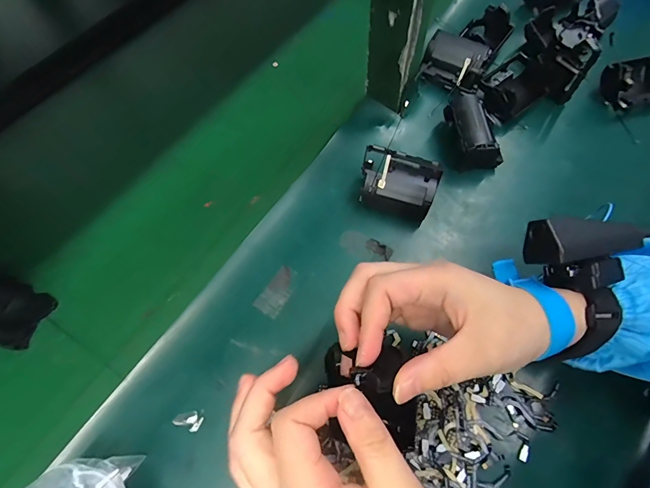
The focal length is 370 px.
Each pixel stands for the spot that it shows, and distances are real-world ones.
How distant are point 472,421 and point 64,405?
1.018 ft

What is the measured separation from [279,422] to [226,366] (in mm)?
127

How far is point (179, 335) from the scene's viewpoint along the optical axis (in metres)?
0.301

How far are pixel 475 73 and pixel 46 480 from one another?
1.581ft

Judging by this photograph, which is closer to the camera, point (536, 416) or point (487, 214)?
point (536, 416)

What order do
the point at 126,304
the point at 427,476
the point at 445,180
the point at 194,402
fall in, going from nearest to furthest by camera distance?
the point at 427,476, the point at 194,402, the point at 126,304, the point at 445,180

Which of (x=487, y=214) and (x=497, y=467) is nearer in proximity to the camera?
(x=497, y=467)

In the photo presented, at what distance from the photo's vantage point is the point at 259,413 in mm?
196

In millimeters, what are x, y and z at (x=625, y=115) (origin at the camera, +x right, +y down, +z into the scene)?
(345, -147, 394)

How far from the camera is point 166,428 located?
0.911 feet

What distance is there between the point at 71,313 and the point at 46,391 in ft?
0.199

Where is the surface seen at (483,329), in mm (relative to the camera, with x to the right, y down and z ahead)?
(88, 47, 196)

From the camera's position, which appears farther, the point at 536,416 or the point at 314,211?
the point at 314,211

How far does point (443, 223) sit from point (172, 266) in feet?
0.831

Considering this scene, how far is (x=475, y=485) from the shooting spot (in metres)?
0.252

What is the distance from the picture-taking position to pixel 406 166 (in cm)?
31.7

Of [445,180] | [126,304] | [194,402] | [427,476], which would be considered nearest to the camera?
[427,476]

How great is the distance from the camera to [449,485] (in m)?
0.253

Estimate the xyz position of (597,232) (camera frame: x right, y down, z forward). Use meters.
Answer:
(0.173, -0.008, 0.219)

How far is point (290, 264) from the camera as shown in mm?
328

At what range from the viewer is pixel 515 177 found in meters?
0.368

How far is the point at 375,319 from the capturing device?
0.202m
